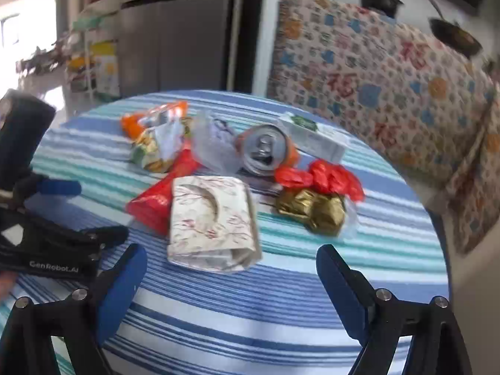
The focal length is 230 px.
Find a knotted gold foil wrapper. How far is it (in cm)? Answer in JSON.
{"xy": [321, 213], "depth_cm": 21.8}
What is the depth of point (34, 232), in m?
0.104
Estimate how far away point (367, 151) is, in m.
0.381
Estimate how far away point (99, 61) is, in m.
1.440
